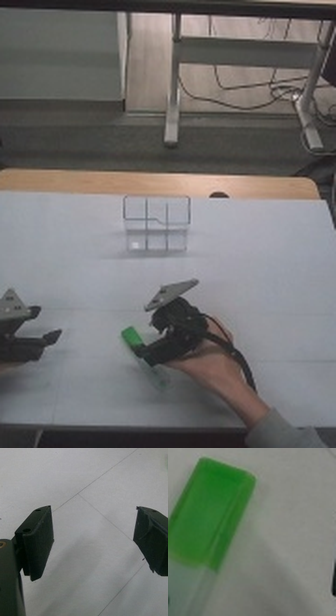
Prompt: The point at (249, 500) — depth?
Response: 15.0 cm

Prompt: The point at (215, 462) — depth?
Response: 13.9 cm

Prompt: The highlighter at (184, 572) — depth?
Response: 12.3 cm

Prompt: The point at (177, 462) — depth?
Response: 15.4 cm

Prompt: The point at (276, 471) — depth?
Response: 15.5 cm

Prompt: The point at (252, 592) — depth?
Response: 13.7 cm

